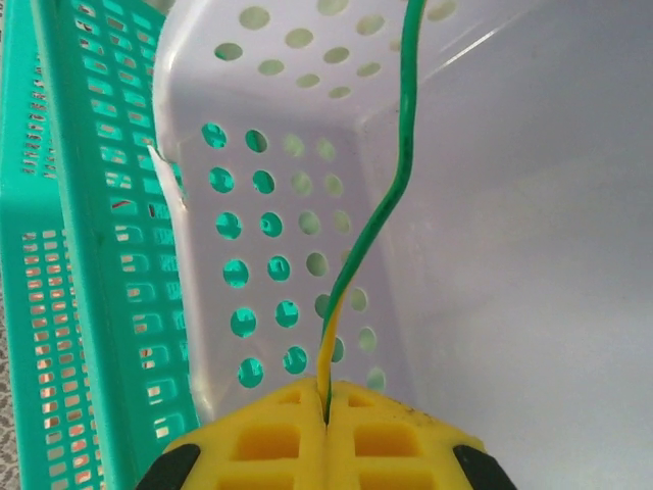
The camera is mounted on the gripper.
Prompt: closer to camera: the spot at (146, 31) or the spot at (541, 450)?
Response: spot at (541, 450)

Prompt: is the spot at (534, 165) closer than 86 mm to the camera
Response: No.

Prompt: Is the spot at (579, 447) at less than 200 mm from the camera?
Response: Yes.

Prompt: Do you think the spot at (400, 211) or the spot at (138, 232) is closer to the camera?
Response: spot at (138, 232)

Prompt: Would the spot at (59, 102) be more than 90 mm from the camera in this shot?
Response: Yes.

